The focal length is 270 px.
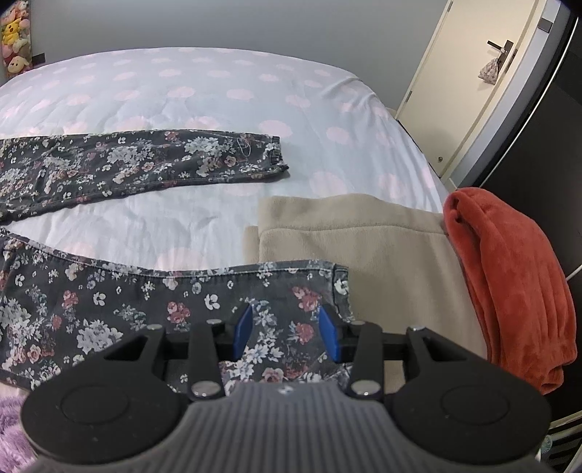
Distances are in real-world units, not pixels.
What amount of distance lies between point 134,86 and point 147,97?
108 mm

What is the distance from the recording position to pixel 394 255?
0.975ft

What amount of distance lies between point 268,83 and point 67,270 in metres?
0.701

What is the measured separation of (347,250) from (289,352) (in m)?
0.129

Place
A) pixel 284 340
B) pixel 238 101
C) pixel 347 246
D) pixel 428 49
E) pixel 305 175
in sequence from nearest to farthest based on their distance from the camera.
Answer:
pixel 284 340 < pixel 347 246 < pixel 305 175 < pixel 238 101 < pixel 428 49

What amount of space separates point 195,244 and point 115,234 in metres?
0.118

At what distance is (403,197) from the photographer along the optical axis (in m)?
0.505

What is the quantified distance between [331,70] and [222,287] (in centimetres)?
103.1

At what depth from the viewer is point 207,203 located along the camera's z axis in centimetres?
38.2

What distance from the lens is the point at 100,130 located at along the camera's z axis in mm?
432

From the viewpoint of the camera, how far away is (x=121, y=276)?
0.284 meters

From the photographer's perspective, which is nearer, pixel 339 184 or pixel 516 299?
pixel 516 299

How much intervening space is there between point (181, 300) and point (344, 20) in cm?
195.9

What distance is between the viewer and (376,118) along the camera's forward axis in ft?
2.369

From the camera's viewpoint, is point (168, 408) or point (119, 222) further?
point (119, 222)

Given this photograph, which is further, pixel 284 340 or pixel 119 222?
pixel 119 222

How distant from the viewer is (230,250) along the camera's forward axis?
1.128 feet

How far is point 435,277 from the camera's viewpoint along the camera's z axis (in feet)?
0.981

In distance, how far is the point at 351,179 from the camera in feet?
1.617

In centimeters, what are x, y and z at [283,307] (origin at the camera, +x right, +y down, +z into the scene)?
(-0.5, 6.0, 25.1)

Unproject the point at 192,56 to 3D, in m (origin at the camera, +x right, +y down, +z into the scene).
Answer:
(-0.353, -0.685, 0.768)

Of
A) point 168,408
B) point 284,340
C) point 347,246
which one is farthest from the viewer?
point 347,246

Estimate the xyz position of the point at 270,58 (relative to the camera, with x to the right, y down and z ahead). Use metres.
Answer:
(-0.073, -0.731, 0.880)
